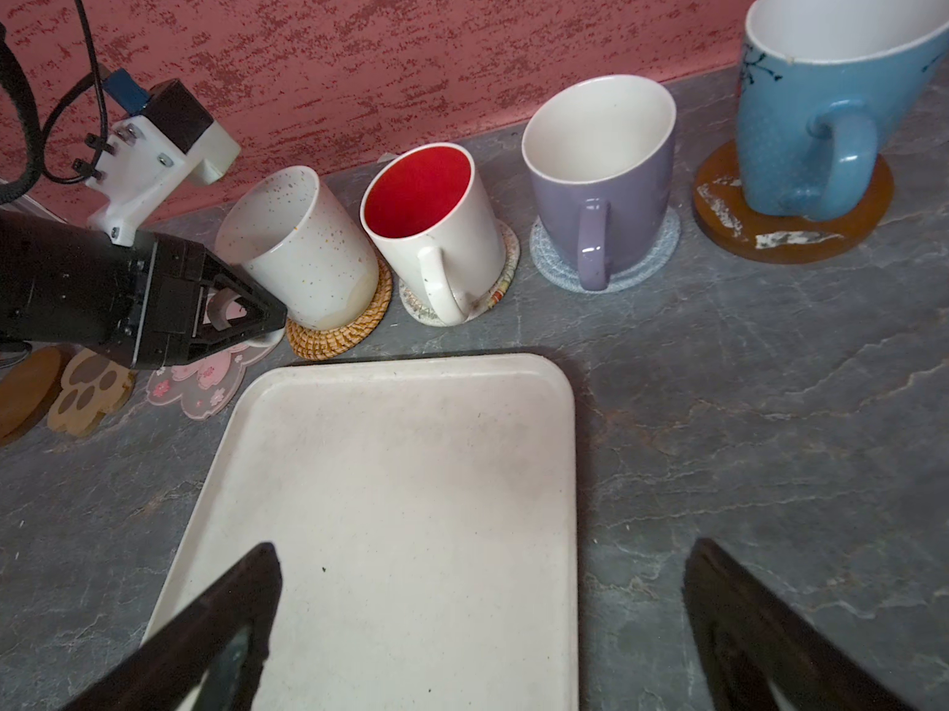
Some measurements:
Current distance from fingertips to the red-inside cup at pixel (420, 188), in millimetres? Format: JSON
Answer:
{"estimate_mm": 266}
